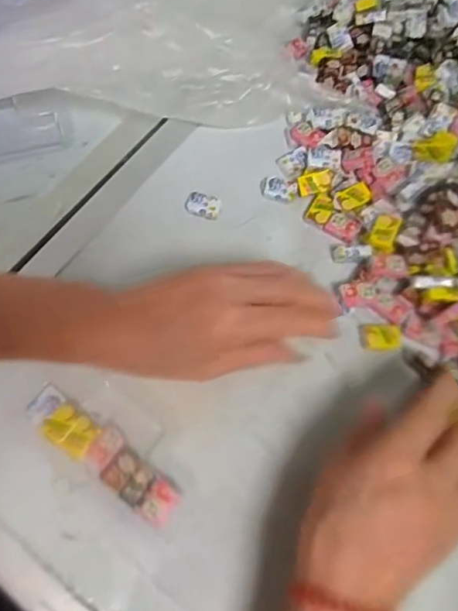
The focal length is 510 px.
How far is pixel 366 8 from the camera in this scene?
46.2cm

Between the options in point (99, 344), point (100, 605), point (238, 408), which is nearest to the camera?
point (99, 344)

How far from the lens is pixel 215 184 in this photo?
42.0 cm

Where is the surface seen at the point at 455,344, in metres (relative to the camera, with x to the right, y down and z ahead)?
(0.162, 0.028, 0.376)

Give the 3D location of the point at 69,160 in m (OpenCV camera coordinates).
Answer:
(-0.138, -0.125, 0.430)

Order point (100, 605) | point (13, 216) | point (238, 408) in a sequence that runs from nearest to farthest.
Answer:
point (100, 605) < point (238, 408) < point (13, 216)

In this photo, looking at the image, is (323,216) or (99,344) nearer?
(99,344)

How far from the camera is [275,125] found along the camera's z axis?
1.467 ft

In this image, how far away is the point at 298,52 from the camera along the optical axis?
0.468 m

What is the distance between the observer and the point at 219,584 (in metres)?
0.317

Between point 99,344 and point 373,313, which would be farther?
point 373,313

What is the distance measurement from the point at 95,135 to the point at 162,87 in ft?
0.244

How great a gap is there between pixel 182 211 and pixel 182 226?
0.012 meters

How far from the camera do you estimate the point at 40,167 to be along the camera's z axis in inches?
16.75

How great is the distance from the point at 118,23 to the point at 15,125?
0.410 feet

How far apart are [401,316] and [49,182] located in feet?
0.998

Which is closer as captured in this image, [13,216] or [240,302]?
[240,302]

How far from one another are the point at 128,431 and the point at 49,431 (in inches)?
2.07

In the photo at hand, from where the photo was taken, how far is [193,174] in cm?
42.1

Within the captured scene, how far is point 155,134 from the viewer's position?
17.13 inches

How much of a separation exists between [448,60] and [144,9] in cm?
25.2

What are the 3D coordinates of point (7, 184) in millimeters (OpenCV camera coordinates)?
(-187, -102, 417)

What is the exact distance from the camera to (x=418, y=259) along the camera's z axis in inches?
15.26
